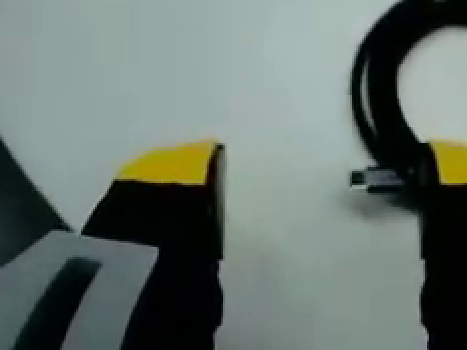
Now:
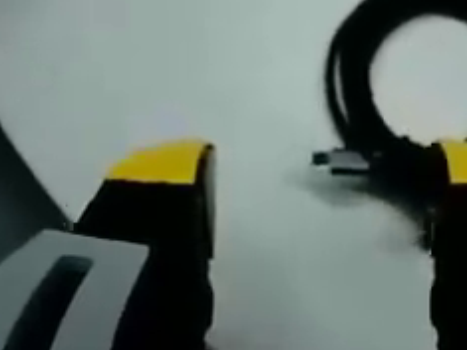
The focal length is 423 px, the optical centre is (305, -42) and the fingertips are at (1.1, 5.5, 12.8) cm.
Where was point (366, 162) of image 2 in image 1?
[401, 179]
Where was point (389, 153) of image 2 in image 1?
[417, 169]
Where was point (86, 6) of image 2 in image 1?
[90, 16]
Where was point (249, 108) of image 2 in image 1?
[265, 116]
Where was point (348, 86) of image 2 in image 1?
[375, 99]
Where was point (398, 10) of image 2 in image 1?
[423, 22]
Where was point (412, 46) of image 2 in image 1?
[438, 59]
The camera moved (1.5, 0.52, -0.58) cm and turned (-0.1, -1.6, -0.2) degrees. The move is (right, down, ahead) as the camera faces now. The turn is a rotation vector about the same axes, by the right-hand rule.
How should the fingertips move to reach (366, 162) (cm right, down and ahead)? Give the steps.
Match in image 1: (401, 179)
Lens distortion: too large to triangulate
Estimated depth ≈ 13.7 cm
Right of the camera ≈ 2.2 cm
Down from the camera ≈ 7.3 cm
Offset = (right, down, depth) − fingertips = (2.2, 7.3, 13.7) − (1.1, 5.5, 12.8) = (1.1, 1.8, 0.9) cm
Between the fingers? maybe
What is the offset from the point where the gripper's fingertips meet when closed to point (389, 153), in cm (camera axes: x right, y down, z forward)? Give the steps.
Match in image 1: (417, 169)
Lens distortion: too large to triangulate
Estimated depth ≈ 14.1 cm
Right of the camera ≈ 3.1 cm
Down from the camera ≈ 7.2 cm
Offset = (right, down, depth) − fingertips = (3.1, 7.2, 14.1) − (1.1, 5.5, 12.8) = (2.0, 1.7, 1.3) cm
Between the fingers? maybe
